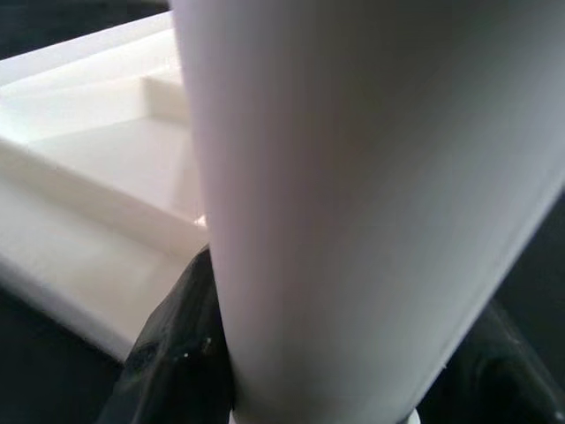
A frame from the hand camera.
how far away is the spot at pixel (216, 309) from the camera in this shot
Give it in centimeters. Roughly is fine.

The depth is 6 centimeters.

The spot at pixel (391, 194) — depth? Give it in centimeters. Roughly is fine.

5 centimeters from the camera.

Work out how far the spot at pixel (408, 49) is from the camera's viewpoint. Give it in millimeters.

I'd estimate 40 millimeters.

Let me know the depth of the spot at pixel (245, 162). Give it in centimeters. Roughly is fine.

About 5 centimeters from the camera.

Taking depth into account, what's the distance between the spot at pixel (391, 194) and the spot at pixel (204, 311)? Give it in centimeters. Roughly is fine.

~4 centimeters

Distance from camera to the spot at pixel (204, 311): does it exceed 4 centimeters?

Yes.

